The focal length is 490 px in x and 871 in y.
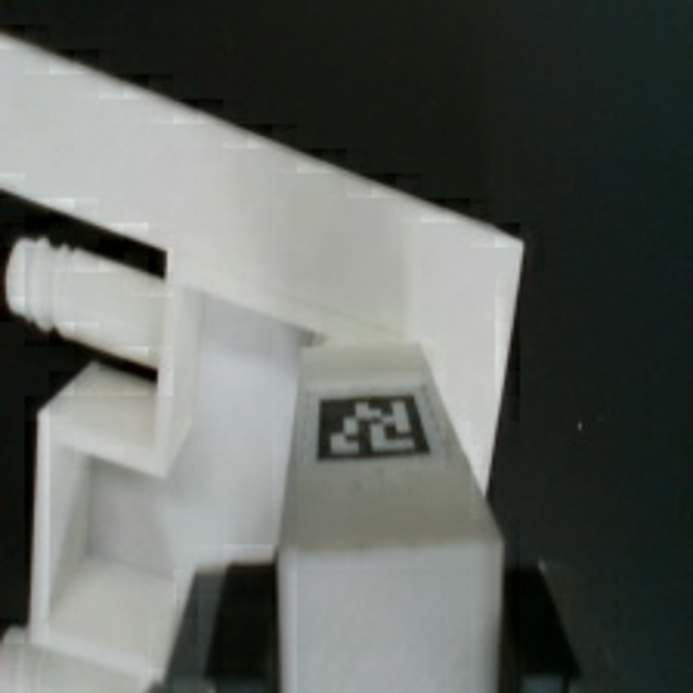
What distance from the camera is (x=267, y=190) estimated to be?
128 millimetres

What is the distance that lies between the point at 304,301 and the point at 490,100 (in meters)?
0.071

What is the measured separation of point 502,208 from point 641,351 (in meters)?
0.056

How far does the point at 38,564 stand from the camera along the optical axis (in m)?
0.140

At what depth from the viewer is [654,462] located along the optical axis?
16.9 cm

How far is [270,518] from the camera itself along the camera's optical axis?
0.166 meters

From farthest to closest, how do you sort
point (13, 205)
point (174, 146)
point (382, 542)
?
point (13, 205)
point (174, 146)
point (382, 542)

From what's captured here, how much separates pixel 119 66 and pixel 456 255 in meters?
0.107

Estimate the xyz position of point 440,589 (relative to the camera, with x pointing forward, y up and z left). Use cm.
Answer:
(6.7, -1.9, -1.2)

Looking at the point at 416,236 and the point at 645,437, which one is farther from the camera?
the point at 645,437

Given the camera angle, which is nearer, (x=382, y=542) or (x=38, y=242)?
(x=382, y=542)

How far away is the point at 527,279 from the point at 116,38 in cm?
13.6

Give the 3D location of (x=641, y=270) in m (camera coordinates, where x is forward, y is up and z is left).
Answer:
(0.162, 0.013, -0.096)

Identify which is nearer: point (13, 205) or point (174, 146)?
point (174, 146)

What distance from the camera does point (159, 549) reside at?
0.546 feet

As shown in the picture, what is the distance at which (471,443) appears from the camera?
13.7cm

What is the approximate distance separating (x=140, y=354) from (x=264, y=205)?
4.8 cm

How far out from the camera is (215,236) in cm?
12.9

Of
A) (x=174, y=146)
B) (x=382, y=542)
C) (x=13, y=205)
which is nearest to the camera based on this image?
(x=382, y=542)

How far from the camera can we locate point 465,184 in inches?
6.18

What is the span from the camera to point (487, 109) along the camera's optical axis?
0.155m

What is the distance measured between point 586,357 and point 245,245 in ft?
0.373

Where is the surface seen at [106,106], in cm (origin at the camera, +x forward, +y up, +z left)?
(12.4, 3.3, 6.2)
